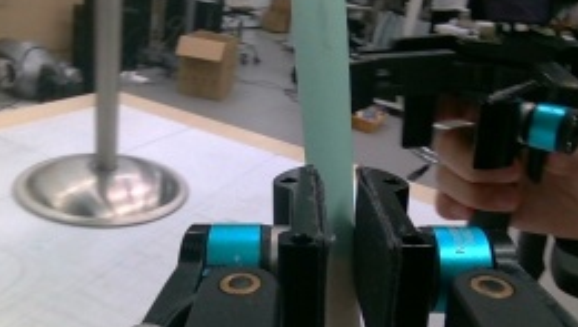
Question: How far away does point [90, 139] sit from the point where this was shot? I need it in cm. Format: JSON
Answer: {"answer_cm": 53}

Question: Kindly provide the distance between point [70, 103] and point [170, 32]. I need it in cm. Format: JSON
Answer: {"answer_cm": 319}

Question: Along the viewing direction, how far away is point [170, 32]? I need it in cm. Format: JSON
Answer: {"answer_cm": 365}

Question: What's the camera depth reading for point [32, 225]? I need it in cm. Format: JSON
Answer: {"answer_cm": 36}

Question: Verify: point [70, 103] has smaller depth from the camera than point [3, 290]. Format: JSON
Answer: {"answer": false}

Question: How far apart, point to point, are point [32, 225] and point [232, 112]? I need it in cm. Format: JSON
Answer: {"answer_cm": 256}

